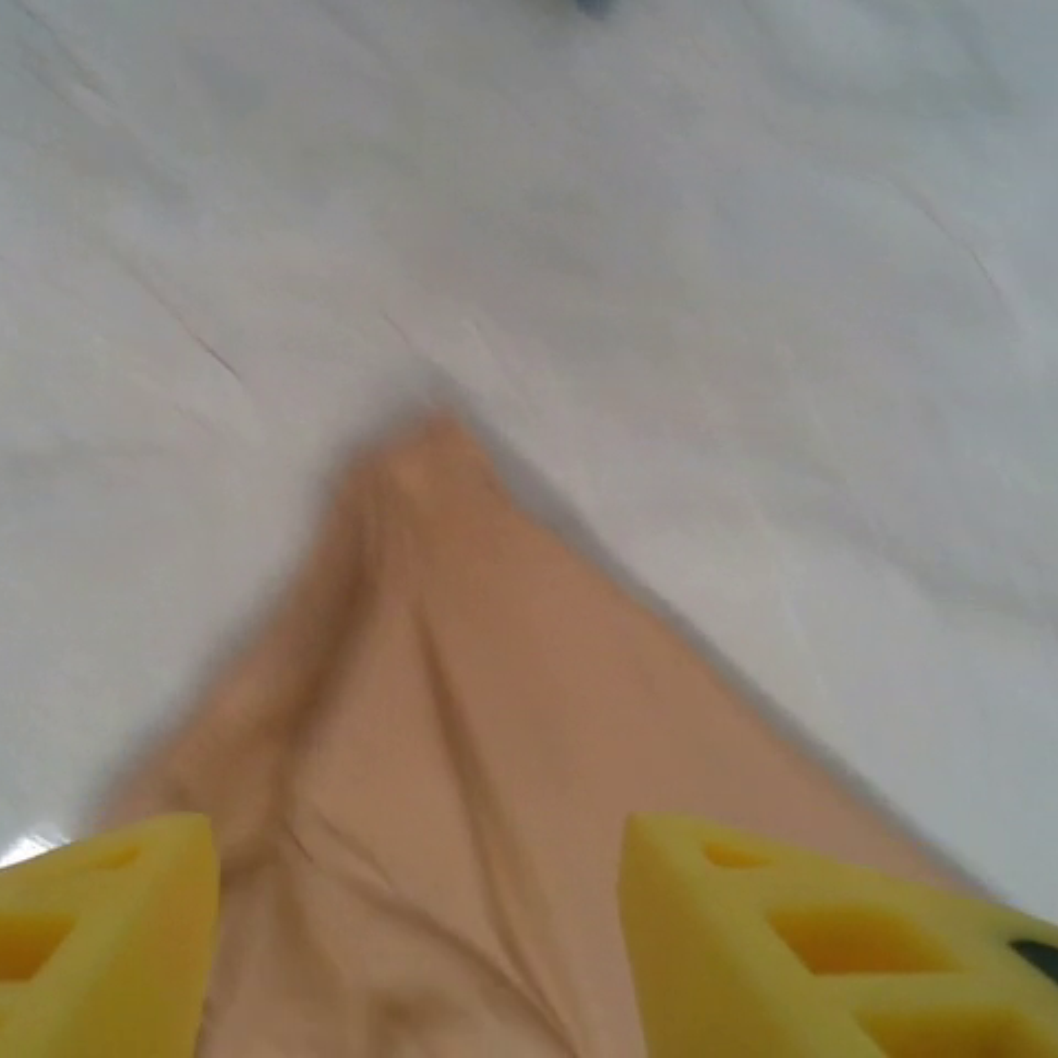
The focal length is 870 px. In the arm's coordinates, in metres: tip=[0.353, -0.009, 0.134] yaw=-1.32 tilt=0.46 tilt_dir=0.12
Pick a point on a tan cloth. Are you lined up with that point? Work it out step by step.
Tan cloth: at (446, 728)
Where the gripper would land: (382, 678)
Offset right in the picture ≈ 0.015 m
Offset up in the picture ≈ -0.012 m
Picture right, in the arm's axes = (cos(yaw), sin(yaw)) = (cos(-1.32), sin(-1.32)) = (0.248, -0.969)
Picture up, in the arm's axes = (-sin(yaw), cos(yaw)) = (0.969, 0.248)
Move = offset right · picture right + offset up · picture up = 0.015 · (0.248, -0.969) + (-0.012) · (0.969, 0.248) = (-0.008, -0.018) m
Goal = tip + move = (0.353, -0.009) + (-0.008, -0.018) = (0.345, -0.027) m
Length of the move = √((-0.008)² + (-0.018)²) = 0.01970 m
Lined up (within 0.02 m)? 0.01970 < 0.02, so yes
